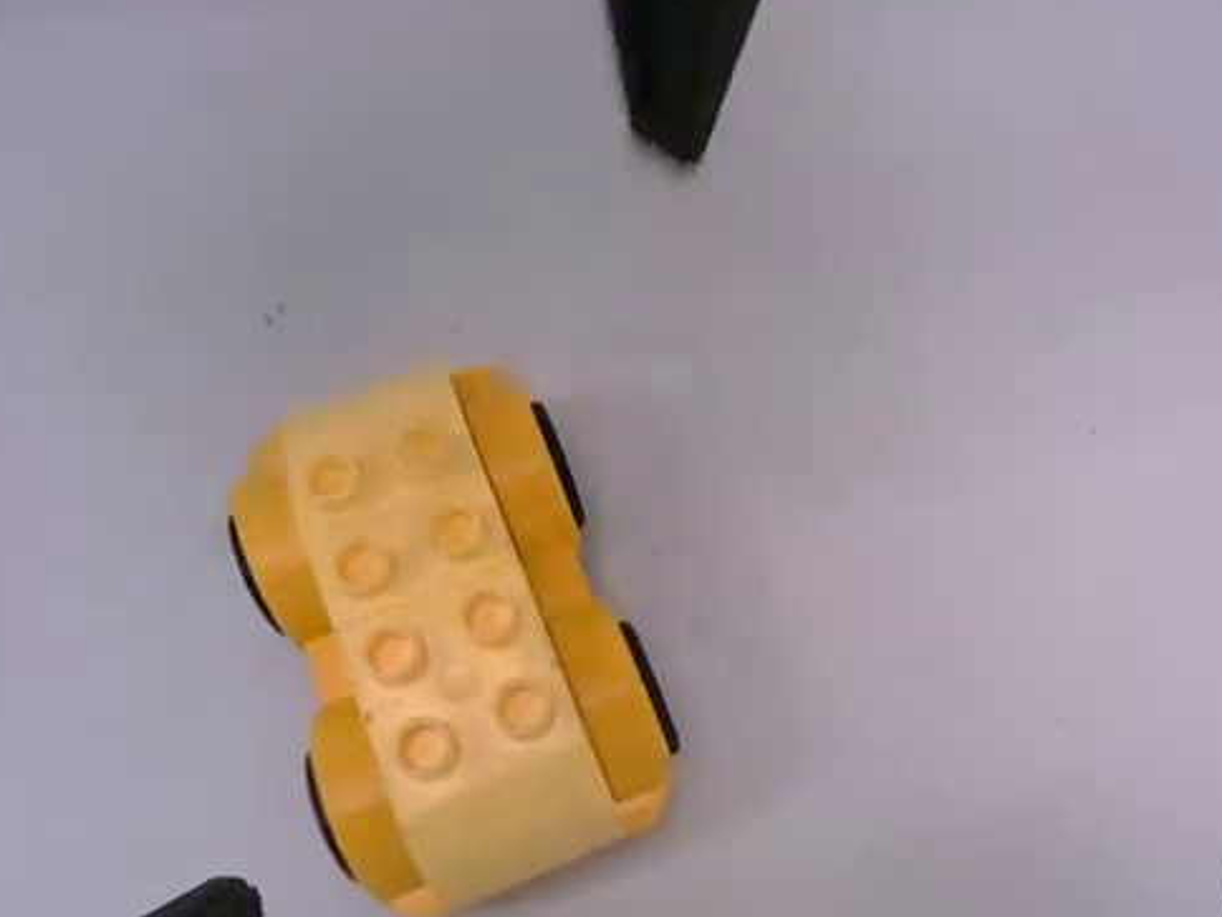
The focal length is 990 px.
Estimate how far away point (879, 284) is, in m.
0.229
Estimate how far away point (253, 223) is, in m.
0.222
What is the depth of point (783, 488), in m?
0.213
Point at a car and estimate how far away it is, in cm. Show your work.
Location: (453, 637)
Opposite edges: (343, 399), (539, 878)
Span in the image = √((539 - 343)² + (878 - 399)²) = 518 px
True span ≈ 8.8 cm
Depth = focal length × true span / span in the image = 990 × 8.8 / 518 = 16.8 cm
